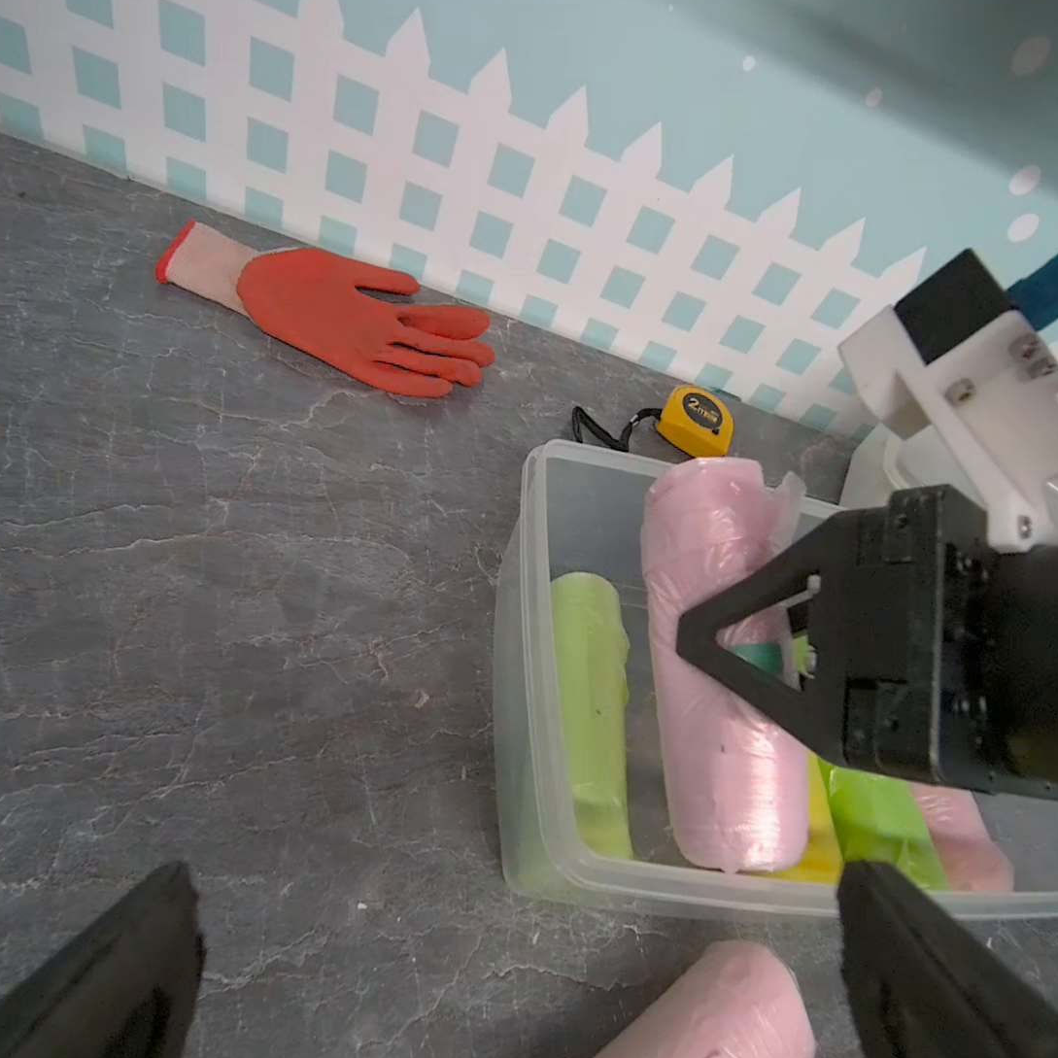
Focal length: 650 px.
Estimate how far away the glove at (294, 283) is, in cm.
44.0
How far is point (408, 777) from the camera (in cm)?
30.8
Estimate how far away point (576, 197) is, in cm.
51.8
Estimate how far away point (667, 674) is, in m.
0.25
